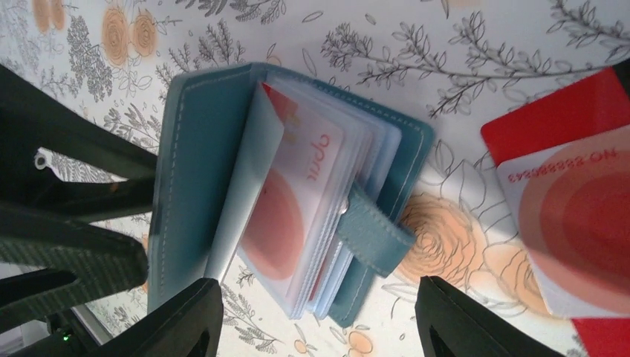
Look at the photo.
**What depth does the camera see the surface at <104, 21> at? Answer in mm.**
241 mm.

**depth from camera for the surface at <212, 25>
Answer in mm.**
174 mm.

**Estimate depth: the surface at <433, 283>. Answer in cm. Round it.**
8 cm.

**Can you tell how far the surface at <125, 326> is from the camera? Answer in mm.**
328 mm.

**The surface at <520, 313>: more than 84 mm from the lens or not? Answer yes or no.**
Yes.

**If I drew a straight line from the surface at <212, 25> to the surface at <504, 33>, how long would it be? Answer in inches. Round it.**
6 in.

